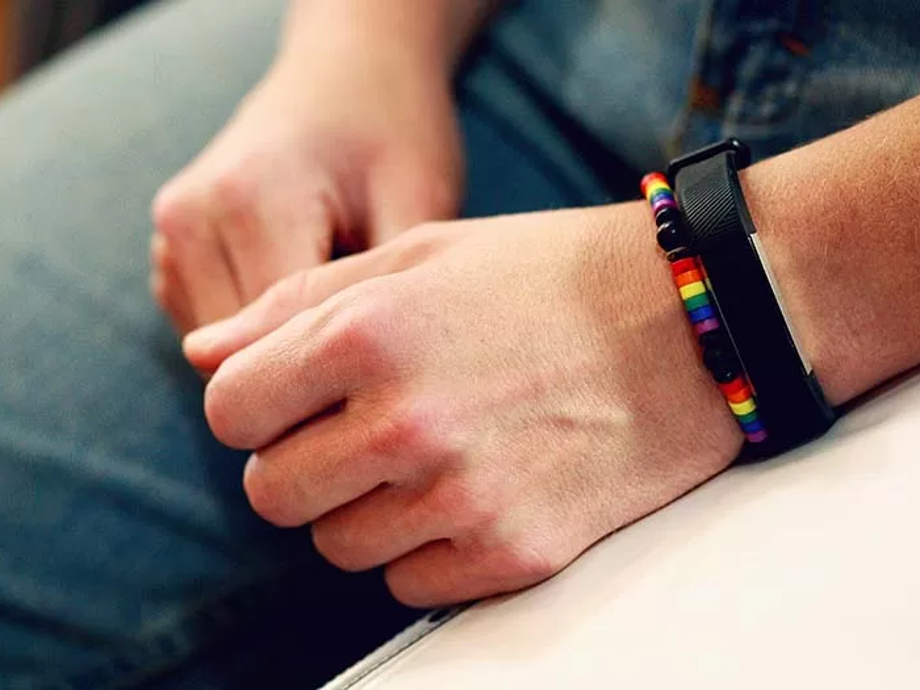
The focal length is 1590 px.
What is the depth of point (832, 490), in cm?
29.7
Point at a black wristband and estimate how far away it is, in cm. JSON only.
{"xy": [749, 295], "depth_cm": 30.8}
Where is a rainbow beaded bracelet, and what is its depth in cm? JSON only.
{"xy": [701, 306], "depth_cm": 31.5}
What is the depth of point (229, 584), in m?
0.406
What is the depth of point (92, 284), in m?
0.440
